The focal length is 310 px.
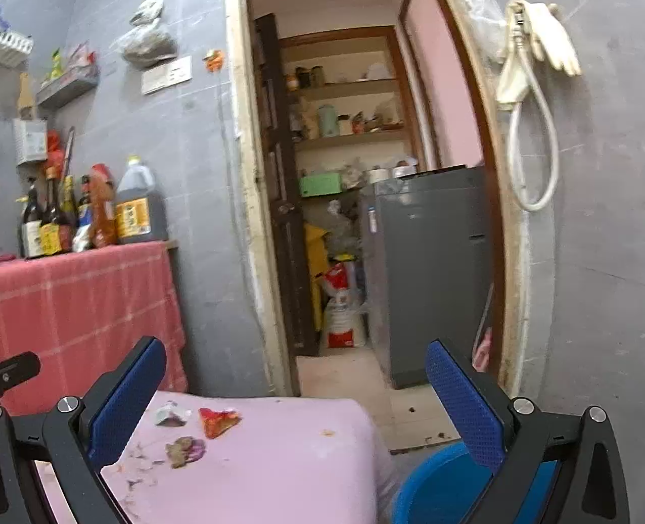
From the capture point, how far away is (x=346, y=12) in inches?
67.58

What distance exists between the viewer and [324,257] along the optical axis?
1738 millimetres

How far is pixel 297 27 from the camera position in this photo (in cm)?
176.4

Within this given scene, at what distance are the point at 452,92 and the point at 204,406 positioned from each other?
1.61 m

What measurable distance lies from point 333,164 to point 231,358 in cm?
153.8

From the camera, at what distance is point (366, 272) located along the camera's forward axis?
1511 millimetres

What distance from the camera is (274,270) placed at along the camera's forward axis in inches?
32.68

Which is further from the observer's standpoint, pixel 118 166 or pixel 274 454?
pixel 118 166

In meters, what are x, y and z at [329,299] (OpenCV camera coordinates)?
(0.042, 0.210, 1.721)

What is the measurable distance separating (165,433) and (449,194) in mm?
1134

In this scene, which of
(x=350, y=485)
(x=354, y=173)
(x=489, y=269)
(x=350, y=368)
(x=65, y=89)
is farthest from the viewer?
(x=354, y=173)

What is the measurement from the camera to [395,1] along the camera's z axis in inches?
61.29

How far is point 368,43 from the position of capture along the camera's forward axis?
5.995 ft

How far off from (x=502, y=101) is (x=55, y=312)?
1.00 m

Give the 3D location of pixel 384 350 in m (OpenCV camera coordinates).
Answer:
(0.270, 0.381, 1.282)

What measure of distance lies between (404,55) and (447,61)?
676mm

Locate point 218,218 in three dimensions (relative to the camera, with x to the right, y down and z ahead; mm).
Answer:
(-270, -113, 773)

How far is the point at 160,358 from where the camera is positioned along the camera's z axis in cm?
9.9

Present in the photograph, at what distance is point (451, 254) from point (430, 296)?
0.584 ft

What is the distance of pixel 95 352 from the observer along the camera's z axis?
440mm

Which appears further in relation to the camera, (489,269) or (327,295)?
(327,295)

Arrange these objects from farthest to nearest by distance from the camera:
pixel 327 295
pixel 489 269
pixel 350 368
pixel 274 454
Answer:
pixel 327 295, pixel 350 368, pixel 489 269, pixel 274 454

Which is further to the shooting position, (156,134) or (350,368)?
(350,368)
